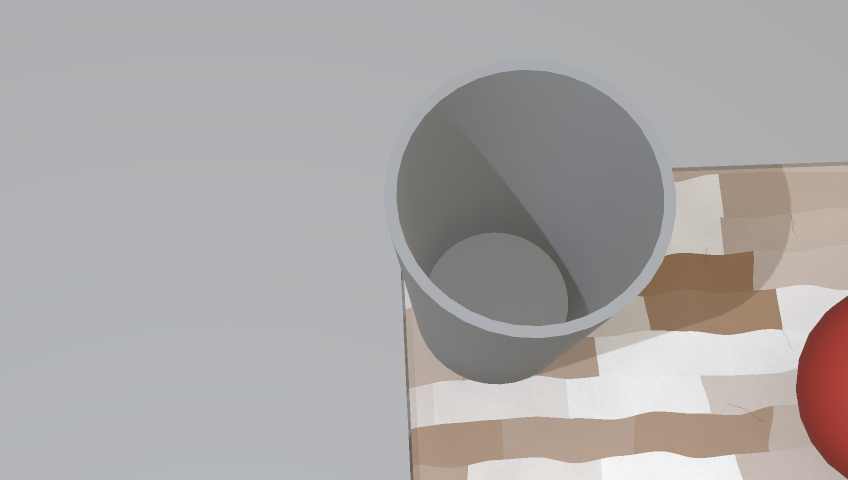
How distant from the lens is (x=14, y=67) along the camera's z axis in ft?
4.93

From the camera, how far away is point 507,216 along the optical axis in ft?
1.67

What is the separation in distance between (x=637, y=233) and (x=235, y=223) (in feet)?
3.47

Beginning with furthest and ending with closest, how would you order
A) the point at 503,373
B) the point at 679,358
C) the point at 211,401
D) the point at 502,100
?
the point at 211,401
the point at 679,358
the point at 503,373
the point at 502,100

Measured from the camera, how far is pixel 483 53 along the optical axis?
1.52 metres

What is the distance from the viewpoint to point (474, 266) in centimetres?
51.7

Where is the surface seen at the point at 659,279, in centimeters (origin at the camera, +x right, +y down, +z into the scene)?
(7.5, 1.3, 52.2)

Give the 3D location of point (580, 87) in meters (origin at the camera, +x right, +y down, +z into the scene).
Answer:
(0.040, -0.039, 0.421)

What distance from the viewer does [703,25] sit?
153.8cm

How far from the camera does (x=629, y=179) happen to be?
17.15 inches

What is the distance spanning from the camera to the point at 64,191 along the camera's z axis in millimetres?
1471

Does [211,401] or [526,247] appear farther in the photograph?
[211,401]

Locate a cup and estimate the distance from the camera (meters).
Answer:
(525,214), 0.504 meters

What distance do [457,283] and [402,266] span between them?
103 mm

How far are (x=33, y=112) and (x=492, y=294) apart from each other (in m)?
1.05

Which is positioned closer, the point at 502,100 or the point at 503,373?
the point at 502,100

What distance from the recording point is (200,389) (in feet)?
4.68

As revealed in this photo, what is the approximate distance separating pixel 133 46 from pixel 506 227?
41.43 inches
